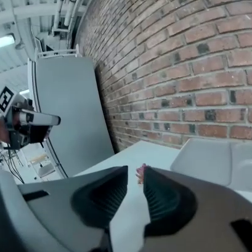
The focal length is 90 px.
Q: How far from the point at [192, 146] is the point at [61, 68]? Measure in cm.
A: 98.3
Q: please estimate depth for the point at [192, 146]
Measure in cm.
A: 26.9
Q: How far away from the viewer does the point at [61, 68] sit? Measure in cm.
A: 60.2
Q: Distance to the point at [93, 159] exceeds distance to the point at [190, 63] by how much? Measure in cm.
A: 59.0
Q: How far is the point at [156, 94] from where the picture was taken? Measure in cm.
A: 41.1
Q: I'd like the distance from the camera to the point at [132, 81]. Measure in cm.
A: 51.3
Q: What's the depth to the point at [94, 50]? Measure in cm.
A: 82.0
